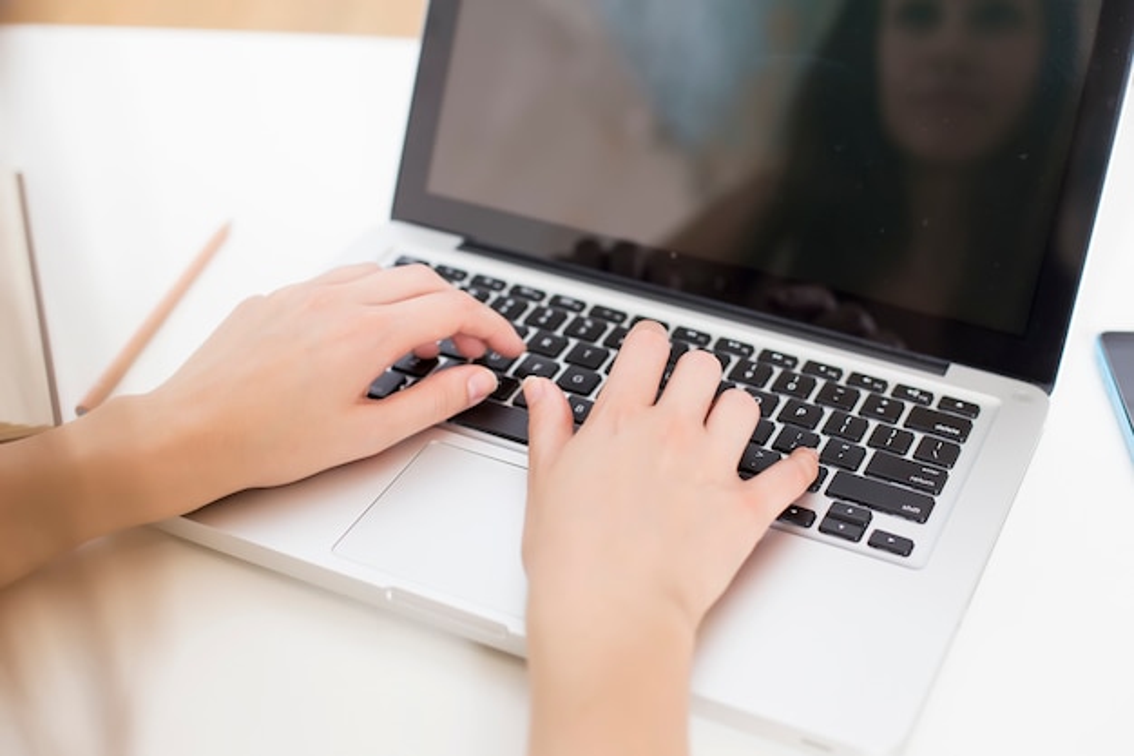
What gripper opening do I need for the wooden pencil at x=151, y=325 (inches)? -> 0.3 inches
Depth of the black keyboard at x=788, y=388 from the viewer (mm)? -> 807 millimeters
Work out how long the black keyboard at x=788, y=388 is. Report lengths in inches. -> 9.8 inches
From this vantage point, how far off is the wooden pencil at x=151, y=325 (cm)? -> 88.5 centimeters
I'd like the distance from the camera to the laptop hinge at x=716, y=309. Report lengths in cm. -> 86.3 centimeters
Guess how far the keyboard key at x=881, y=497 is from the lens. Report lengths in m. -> 0.751 meters
